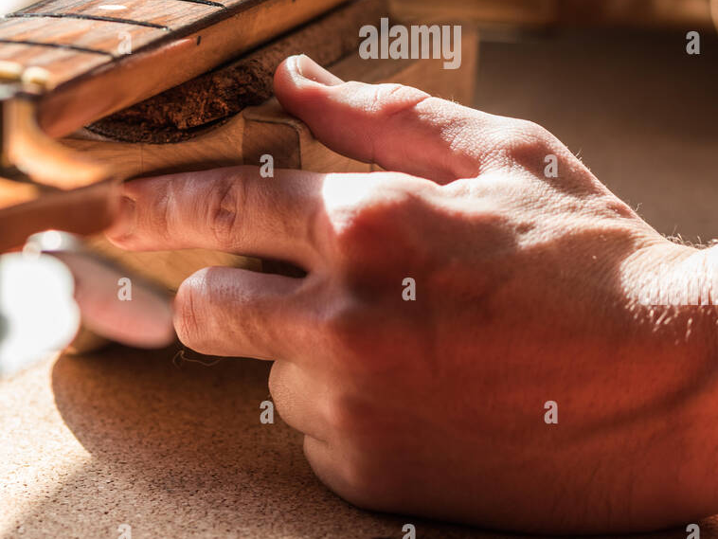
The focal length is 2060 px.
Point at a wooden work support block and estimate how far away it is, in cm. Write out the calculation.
Location: (266, 131)
Endpoints: (88, 241), (472, 31)
Size in pixels = √((472 − 88)² + (241 − 31)²) = 438 px
Actual size ≈ 11.9 cm
Distance from the camera = focal length × actual size / size in pixels = 2060 × 11.9 / 438 = 56.0 cm
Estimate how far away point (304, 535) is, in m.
0.524
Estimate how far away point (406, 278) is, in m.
0.513
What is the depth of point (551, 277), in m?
0.519
